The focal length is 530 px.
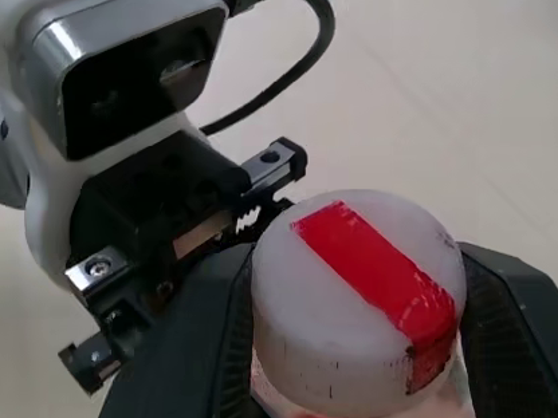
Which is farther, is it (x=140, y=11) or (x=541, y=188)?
(x=541, y=188)

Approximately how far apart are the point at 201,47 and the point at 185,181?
0.042 metres

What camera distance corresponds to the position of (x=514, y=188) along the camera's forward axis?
0.365 metres

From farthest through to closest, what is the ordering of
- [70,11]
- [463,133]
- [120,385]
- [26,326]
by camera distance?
[463,133] > [26,326] > [70,11] > [120,385]

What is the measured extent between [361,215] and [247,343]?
0.032 metres

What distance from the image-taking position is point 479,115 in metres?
0.428

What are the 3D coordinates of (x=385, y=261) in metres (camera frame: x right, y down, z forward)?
(0.018, 0.009, 0.089)

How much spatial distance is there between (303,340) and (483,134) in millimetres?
372

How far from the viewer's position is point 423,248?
0.090m

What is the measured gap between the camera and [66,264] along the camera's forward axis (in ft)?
0.552

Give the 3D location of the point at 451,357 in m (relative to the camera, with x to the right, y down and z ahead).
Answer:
(0.029, 0.025, 0.088)

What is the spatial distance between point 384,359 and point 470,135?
365mm

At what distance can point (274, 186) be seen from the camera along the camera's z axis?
0.173 m

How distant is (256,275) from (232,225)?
0.070 m

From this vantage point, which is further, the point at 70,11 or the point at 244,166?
the point at 244,166

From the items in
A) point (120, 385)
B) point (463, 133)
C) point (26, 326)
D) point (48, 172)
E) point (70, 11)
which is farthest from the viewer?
point (463, 133)

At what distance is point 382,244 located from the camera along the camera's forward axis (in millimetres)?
92

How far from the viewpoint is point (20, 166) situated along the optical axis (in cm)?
18.1

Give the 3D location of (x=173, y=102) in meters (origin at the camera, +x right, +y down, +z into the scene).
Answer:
(-0.027, -0.028, 0.140)

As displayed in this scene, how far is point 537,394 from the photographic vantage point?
0.062 metres

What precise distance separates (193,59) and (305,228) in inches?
2.22

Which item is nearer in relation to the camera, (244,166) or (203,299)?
(203,299)

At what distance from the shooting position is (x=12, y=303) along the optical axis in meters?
0.325
